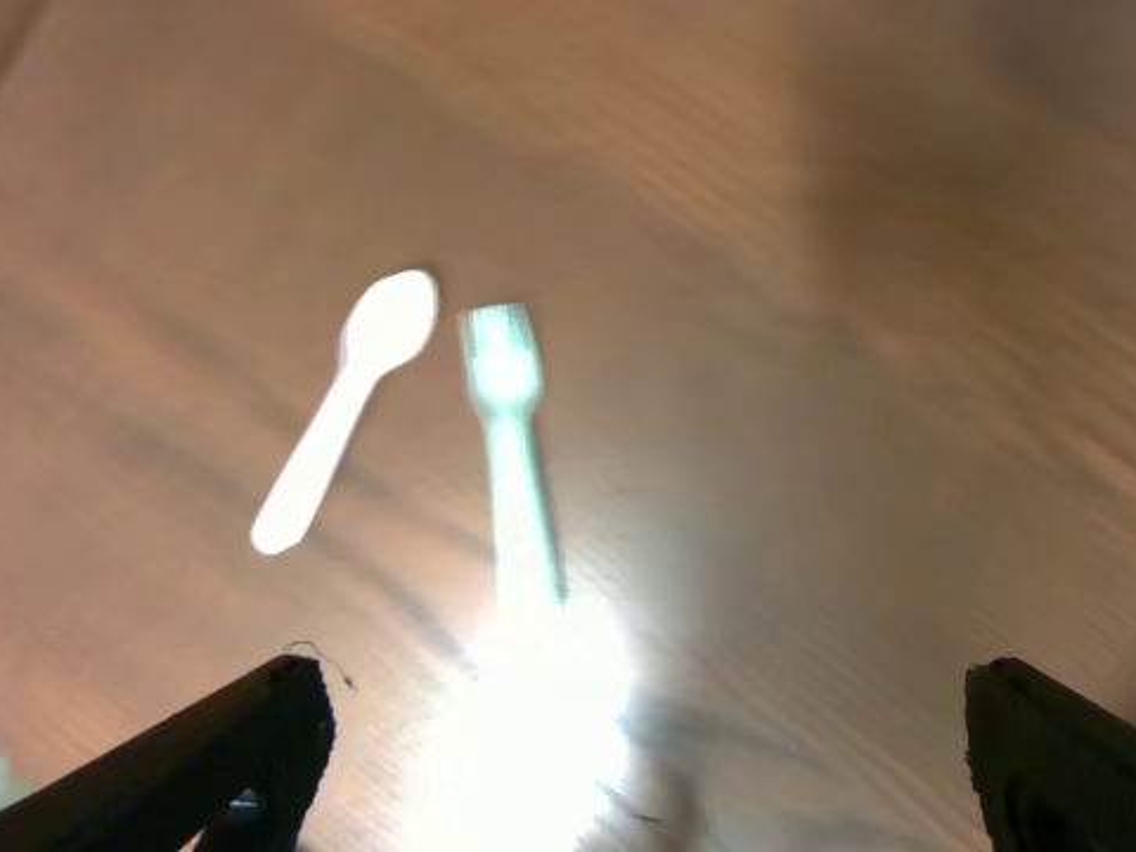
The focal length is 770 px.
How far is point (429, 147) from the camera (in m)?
0.396
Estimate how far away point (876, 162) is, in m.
0.371
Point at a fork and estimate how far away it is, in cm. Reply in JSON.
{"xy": [505, 379], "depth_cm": 38.9}
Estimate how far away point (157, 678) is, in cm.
41.2
